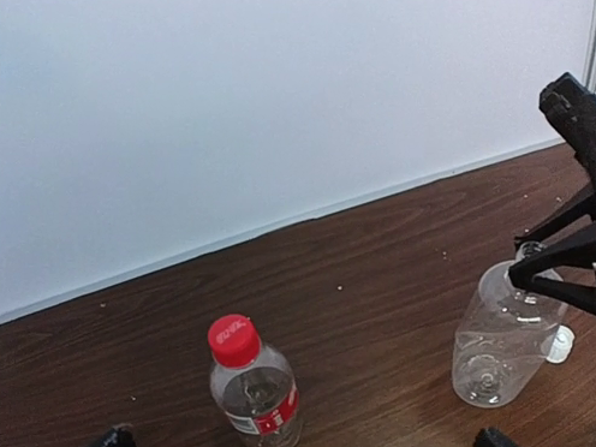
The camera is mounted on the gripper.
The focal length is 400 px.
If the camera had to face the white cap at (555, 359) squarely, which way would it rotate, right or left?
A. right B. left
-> A.
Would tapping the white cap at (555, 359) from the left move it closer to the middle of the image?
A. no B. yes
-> A.
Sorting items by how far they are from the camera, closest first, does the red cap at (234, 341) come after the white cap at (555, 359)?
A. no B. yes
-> A.
